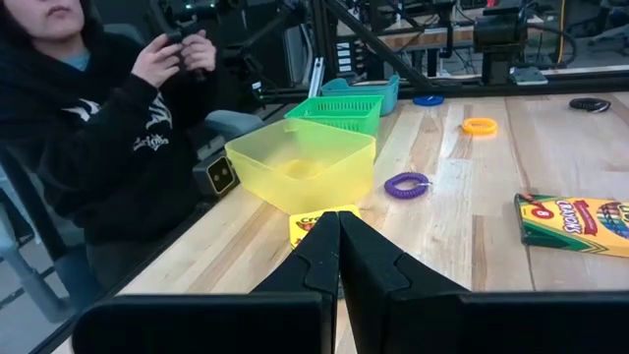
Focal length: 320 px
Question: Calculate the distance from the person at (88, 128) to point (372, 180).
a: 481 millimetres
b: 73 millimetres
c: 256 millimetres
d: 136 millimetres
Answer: a

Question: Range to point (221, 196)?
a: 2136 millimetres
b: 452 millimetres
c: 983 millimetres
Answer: b

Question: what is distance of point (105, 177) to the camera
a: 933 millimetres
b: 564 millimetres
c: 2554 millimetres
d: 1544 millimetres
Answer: b

